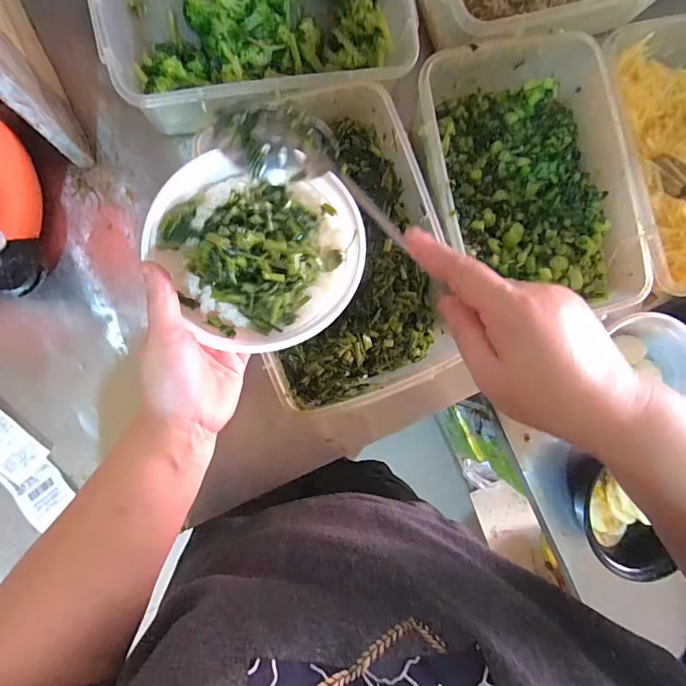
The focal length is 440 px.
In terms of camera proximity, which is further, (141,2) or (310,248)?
(141,2)

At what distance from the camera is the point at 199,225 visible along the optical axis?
330mm

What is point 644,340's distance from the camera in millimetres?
578

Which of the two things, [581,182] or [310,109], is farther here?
[581,182]

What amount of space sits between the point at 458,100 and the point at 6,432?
0.638 meters

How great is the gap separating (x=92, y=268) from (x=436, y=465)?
1046 mm

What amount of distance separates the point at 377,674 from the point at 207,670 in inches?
3.37

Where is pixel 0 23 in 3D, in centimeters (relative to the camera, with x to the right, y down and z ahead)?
(-29.5, -27.6, 37.9)

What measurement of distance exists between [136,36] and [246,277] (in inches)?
14.23

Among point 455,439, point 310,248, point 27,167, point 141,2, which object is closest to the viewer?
point 310,248

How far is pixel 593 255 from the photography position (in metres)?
0.504

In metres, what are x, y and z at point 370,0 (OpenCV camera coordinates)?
(0.031, -0.388, 0.497)

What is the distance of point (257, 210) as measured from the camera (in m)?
0.323

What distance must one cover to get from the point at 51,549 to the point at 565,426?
31.8 centimetres

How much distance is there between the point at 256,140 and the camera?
10.71 inches

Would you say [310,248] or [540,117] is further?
[540,117]

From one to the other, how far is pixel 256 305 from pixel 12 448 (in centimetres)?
36.1

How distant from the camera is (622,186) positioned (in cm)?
48.1

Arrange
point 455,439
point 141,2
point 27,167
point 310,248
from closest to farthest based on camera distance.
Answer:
point 310,248 < point 27,167 < point 141,2 < point 455,439

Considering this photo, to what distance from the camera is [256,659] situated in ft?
0.733

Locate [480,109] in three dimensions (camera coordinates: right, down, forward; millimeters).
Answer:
(168, -283, 534)

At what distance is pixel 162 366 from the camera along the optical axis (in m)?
0.305

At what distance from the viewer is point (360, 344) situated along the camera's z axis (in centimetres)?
47.4
